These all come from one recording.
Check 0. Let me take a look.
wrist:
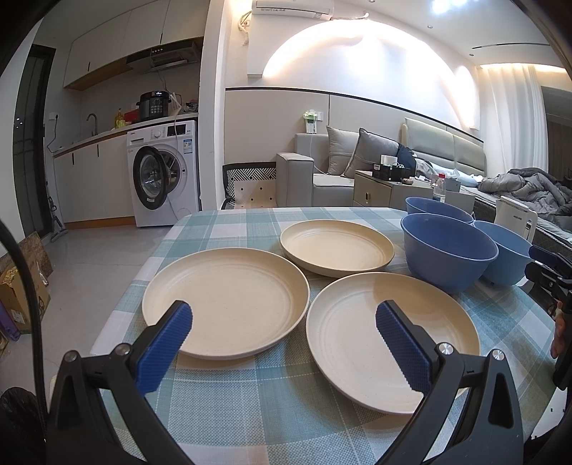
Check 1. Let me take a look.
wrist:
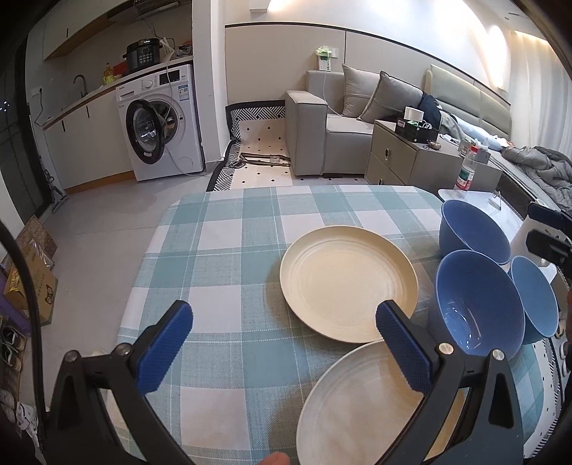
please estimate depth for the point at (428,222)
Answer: approx. 40.1 cm
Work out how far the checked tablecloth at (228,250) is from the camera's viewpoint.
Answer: approx. 34.5 cm
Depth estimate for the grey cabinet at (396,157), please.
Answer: approx. 83.0 cm
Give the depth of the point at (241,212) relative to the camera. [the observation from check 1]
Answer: approx. 42.1 cm
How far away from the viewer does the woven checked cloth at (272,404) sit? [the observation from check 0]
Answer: approx. 13.8 cm
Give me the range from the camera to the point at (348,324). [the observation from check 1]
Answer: approx. 24.8 cm
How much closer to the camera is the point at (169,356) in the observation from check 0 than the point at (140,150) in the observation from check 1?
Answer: 113.6 cm
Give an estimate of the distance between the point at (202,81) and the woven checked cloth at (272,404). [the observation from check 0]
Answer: approx. 179.8 cm
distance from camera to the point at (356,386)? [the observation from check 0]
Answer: approx. 14.6 cm
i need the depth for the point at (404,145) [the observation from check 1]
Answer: approx. 75.3 cm
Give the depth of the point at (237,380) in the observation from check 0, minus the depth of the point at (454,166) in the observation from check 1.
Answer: -53.3 cm
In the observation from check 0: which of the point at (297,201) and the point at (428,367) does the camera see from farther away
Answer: the point at (297,201)
